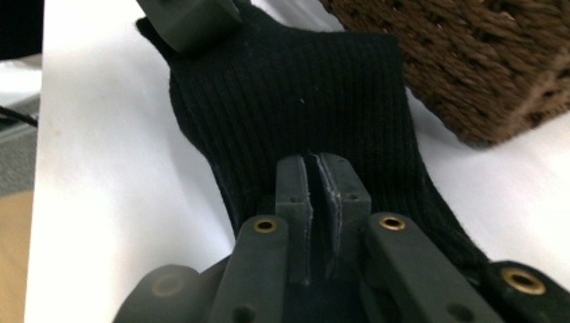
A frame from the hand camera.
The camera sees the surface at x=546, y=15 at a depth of 3.5 inches.
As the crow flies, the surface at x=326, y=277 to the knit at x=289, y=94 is 2.1 inches.
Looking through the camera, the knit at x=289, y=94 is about 3.3 inches away.
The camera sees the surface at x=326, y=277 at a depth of 3.2 inches.
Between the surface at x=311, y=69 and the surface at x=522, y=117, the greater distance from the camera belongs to the surface at x=522, y=117.
